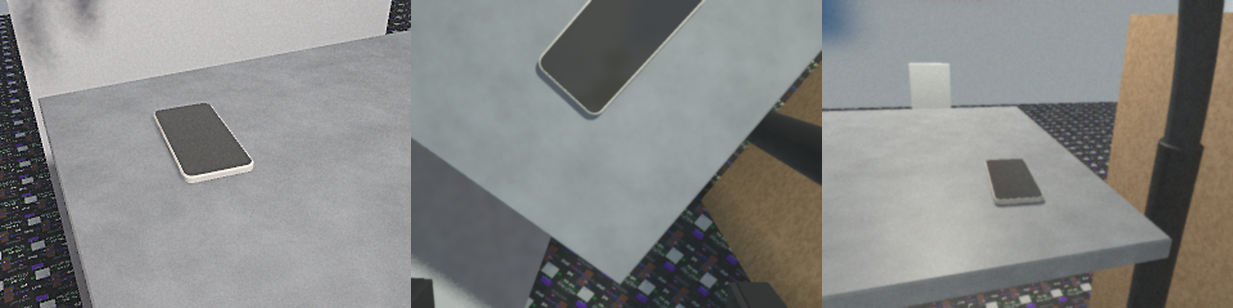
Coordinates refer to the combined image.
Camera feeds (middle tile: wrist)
**Determine whether the phone at x=610, y=46 is positioned at a distance of less than 80 centimeters from the camera.
[1] No [2] Yes**
2

**Give me the depth of the spot at pixel x=688, y=132.
[1] 79.1 centimeters [2] 37.9 centimeters**
2

**How far away does the spot at pixel x=694, y=5 sit from the point where this was shot?
[1] 34.7 centimeters [2] 79.9 centimeters [3] 52.6 centimeters [4] 22.8 centimeters**
1

**Of the two, the spot at pixel x=466, y=190 and the spot at pixel x=429, y=43, which is closest to the camera?
[1] the spot at pixel x=429, y=43 [2] the spot at pixel x=466, y=190**
1

**What's the range from the camera to the spot at pixel x=701, y=220?
[1] 280.1 centimeters [2] 33.4 centimeters [3] 67.9 centimeters [4] 137.9 centimeters**
4

**Tell me if the spot at pixel x=680, y=283 is beyond 350 centimeters from the camera.
[1] Yes [2] No**
2

**depth of the spot at pixel x=712, y=207
[1] 125.0 centimeters [2] 247.8 centimeters**
1

**I want to know how far the spot at pixel x=429, y=43 is from the phone at x=610, y=46.
[1] 22.7 centimeters [2] 16.0 centimeters**
2

